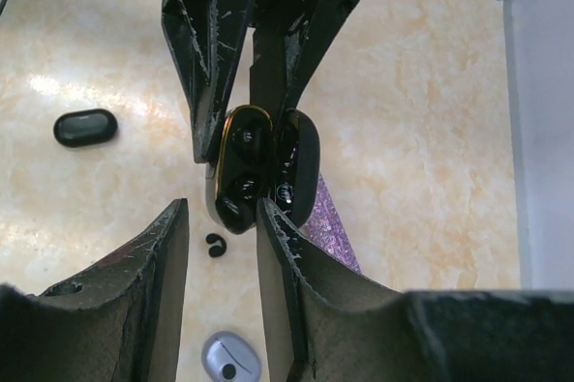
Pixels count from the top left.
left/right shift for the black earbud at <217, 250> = 1.3cm left
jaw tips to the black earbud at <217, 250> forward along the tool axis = 13.1cm
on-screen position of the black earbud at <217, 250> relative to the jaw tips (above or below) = below
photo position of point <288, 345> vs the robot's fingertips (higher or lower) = lower
